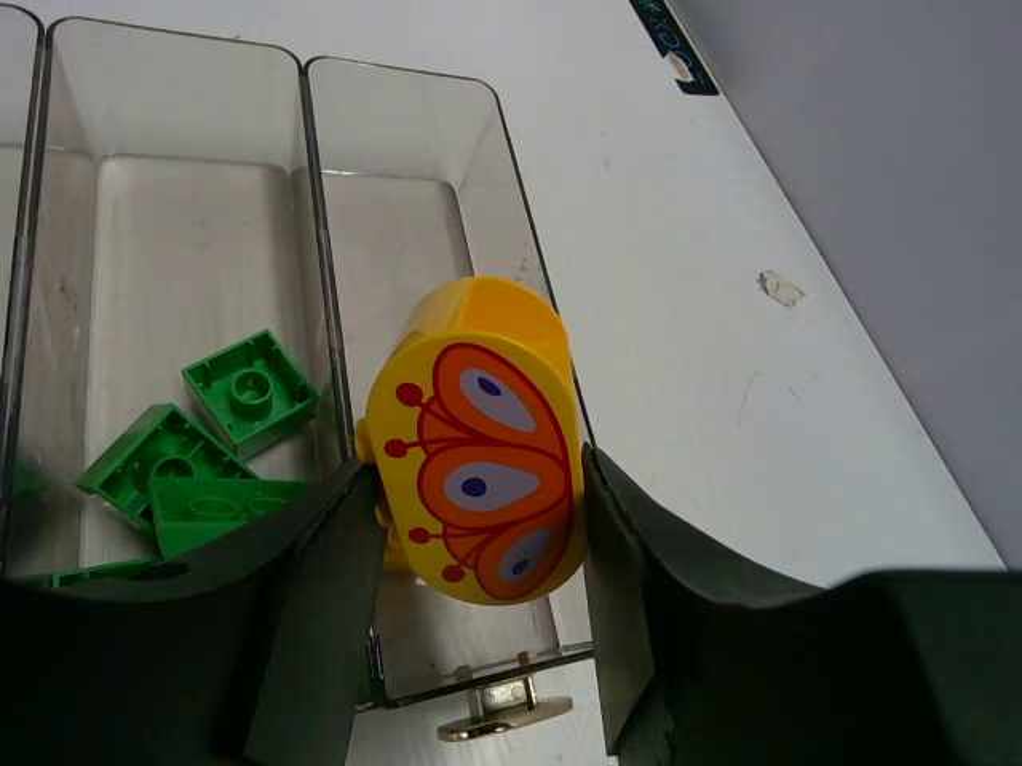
### Does a rightward nudge carry the green brick located at (197, 511) away from the centre or toward the centre of the image?
toward the centre

### Seen from the camera, is the motion left or right when the hand shifts sideways from where the green brick located at (197, 511) is to where the yellow-orange lego located at (470, 426) is?
right

### Which arrow key, left or right, moves a cursor on this image from the green lego located at (249, 390) toward the yellow-orange lego located at (470, 426)?
right

### If pixel rows were numbered from the bottom of the photo upward, which of the green lego located at (249, 390) or the green brick located at (197, 511) would sit on a higher-numbered row?
the green lego

